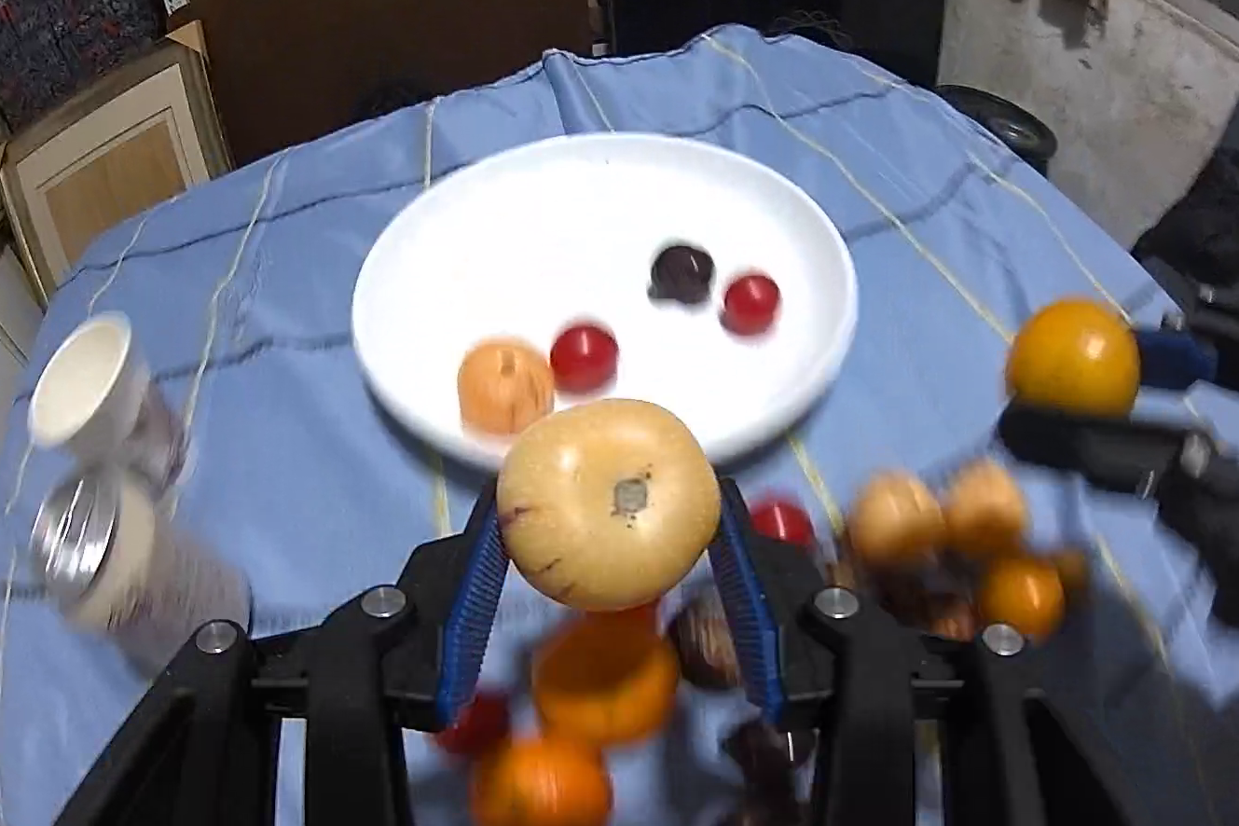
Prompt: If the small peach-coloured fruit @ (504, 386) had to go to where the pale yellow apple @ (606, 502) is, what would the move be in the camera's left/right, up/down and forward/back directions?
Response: 0.041 m to the right, then 0.012 m down, then 0.133 m back

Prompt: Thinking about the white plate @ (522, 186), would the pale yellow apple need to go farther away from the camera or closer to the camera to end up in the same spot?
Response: farther

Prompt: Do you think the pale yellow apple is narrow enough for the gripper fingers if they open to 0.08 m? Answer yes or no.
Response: yes

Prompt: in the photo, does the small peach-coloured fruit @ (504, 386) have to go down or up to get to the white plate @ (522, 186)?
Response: up

